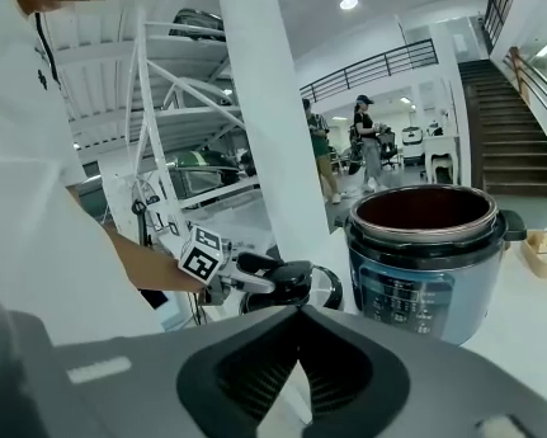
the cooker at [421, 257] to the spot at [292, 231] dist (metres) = 0.88
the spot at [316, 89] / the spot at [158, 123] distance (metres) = 6.92
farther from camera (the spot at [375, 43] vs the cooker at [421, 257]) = spot at [375, 43]
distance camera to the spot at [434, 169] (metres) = 2.04
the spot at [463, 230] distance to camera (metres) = 0.14
